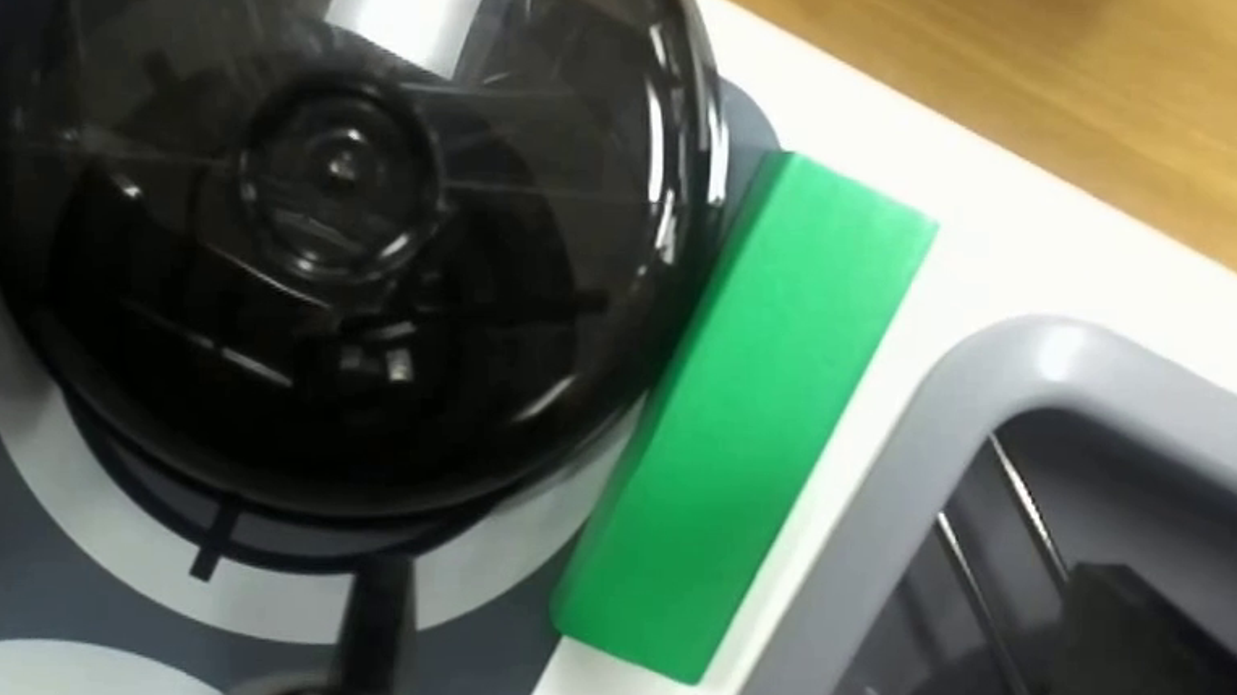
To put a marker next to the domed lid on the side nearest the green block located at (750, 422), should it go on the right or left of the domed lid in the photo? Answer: right
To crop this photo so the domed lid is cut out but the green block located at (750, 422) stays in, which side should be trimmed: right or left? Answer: left
